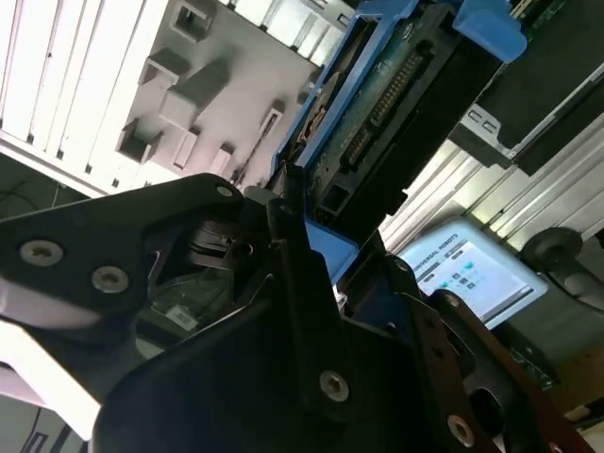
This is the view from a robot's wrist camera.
Which object, the spot at (536, 156) or the spot at (467, 320), has more distance to the camera?
spot at (536, 156)
Compared with the spot at (368, 385), is the spot at (331, 165) farther from the camera? Return a boolean.
true
Estimate the camera's range to the spot at (133, 210). Give it in mm. Leave out the unit.
84
From the camera's point of view, is the spot at (264, 140) more than 300mm away? Return a boolean.
true
